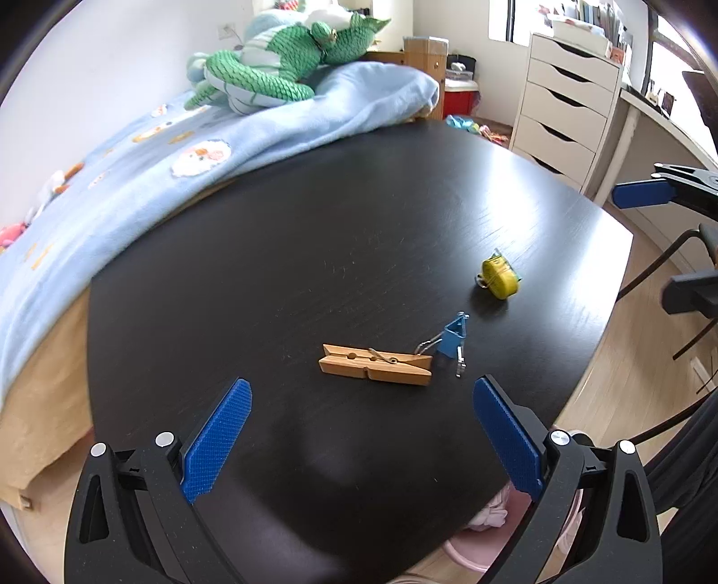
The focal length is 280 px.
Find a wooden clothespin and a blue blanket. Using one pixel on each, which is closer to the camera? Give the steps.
Wooden clothespin: at (348, 361), depth: about 14.5 cm
Blue blanket: at (168, 179), depth: about 26.0 cm
Comparison: 14.5 < 26.0
Answer: wooden clothespin
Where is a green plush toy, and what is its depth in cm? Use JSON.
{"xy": [260, 77], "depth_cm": 28.9}
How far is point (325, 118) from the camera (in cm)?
32.6
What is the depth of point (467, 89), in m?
1.141
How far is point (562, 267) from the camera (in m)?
0.193
